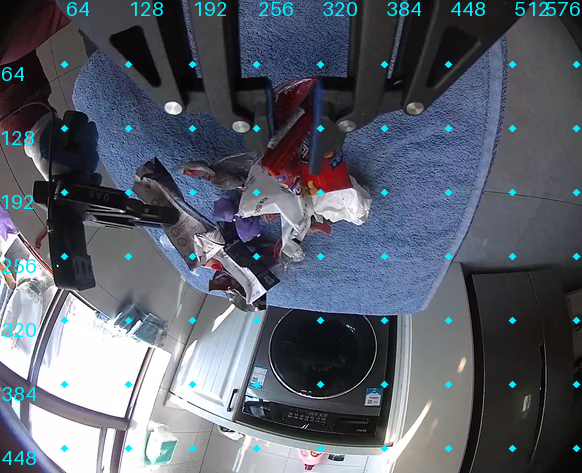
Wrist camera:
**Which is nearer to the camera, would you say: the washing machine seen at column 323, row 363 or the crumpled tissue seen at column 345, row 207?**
the crumpled tissue

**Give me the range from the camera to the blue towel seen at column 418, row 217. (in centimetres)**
25.0 cm

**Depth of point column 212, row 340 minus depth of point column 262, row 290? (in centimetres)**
73.5 cm

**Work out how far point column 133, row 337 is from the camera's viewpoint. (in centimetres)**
72.5 cm

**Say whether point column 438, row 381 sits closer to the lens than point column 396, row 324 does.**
yes

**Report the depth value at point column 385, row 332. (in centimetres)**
87.7 cm

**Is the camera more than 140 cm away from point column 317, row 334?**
no

